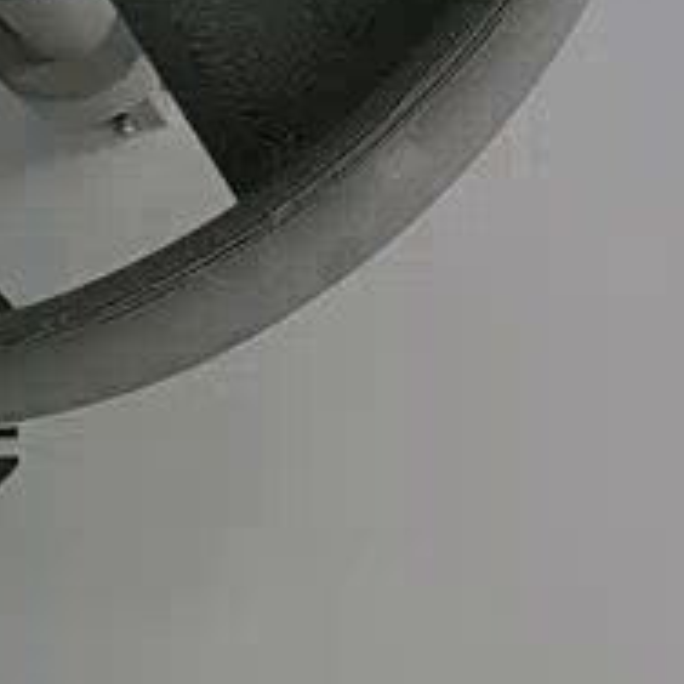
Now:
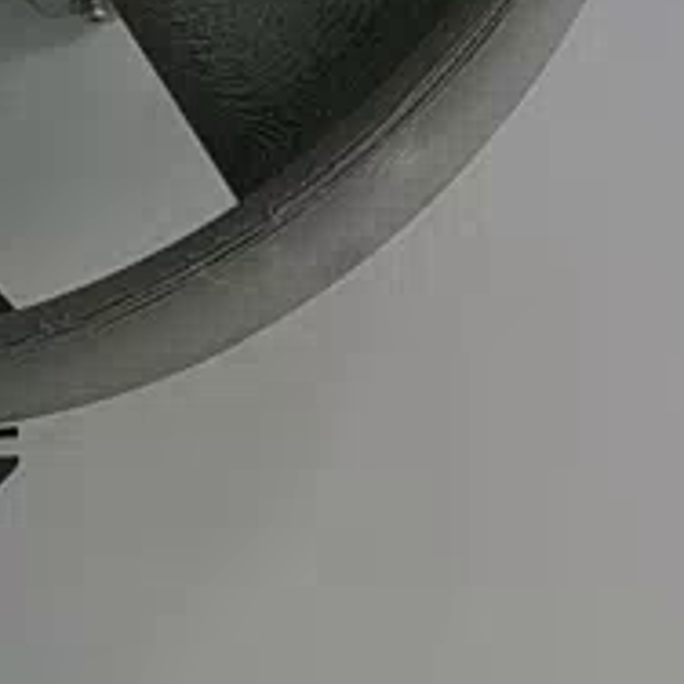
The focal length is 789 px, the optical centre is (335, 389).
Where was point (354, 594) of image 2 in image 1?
[310, 575]
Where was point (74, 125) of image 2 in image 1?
[101, 214]
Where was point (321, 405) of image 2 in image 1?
[287, 430]
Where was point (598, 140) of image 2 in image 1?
[496, 233]
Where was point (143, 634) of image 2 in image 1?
[147, 605]
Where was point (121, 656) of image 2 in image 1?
[130, 622]
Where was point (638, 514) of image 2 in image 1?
[525, 515]
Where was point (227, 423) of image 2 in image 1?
[215, 443]
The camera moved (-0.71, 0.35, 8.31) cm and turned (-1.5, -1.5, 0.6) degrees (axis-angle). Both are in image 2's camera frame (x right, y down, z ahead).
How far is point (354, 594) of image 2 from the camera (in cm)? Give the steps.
Same point in image 1: (310, 575)
Lens distortion: small
Without the rotation = (310, 575) rotated by (1.5, 1.5, -0.6) degrees = (333, 553)
Disparity in y = 553 - 594 = -41 px
Pixels from centre = 553 - 389 = 164 px
Depth = (focal length * move down - pixels from centre * move ahead) / disparity = (789 * 0.35 - 164 * 8.31) / (-41) = (276.15 - 1362.84) / (-41) = -1086.69 / (-41) = 26.5 cm
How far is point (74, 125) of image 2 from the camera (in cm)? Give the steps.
Same point in image 1: (101, 214)
Lens distortion: small
Without the rotation = (101, 214) rotated by (1.5, 1.5, -0.6) degrees = (120, 196)
Disparity in y = 196 - 125 = 71 px
Pixels from centre = 196 - 389 = -193 px
Depth = (focal length * move down - pixels from centre * move ahead) / disparity = (789 * 0.35 - (-193) * 8.31) / 71 = (276.15 - (-1603.83)) / 71 = 1879.98 / 71 = 26.5 cm
